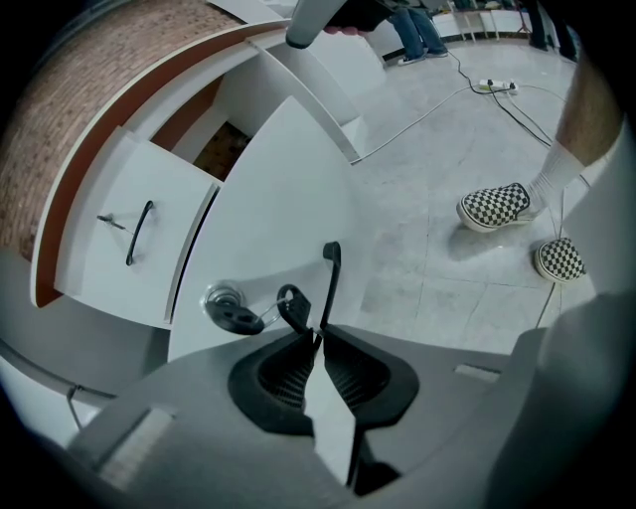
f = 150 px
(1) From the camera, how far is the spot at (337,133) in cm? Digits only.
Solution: 58.4
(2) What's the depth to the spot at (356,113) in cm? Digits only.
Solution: 69.1
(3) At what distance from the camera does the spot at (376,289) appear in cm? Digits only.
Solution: 44.0
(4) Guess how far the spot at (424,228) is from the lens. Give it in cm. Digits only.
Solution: 41.4
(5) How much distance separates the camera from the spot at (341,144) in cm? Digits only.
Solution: 63.4
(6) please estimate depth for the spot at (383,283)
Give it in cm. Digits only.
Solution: 43.5
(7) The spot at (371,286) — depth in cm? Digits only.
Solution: 45.2
